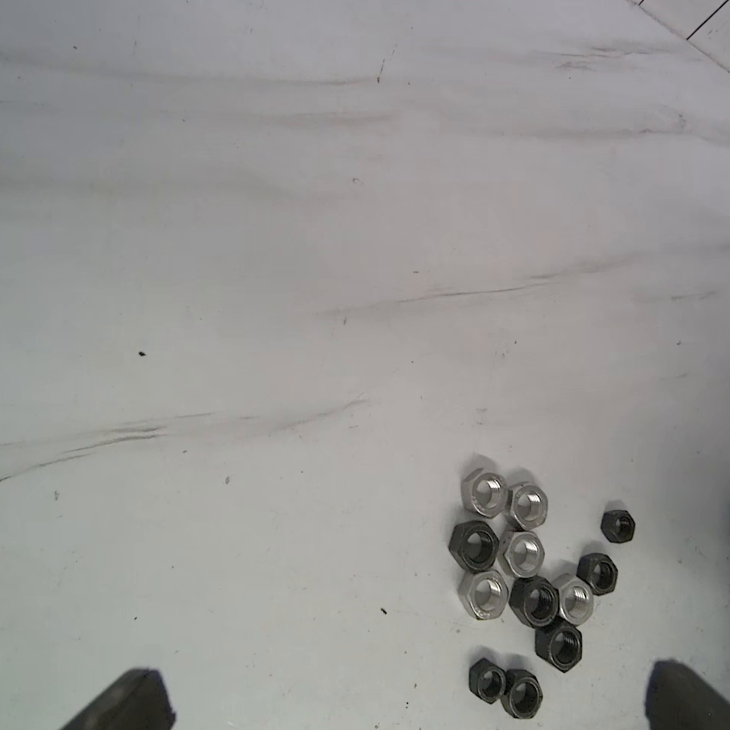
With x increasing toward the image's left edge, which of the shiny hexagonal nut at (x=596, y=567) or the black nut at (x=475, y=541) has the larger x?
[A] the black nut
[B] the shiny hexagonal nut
[A]
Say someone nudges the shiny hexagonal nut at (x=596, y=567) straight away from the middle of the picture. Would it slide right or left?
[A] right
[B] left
[A]
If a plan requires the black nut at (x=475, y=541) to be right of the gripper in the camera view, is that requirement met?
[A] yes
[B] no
[A]
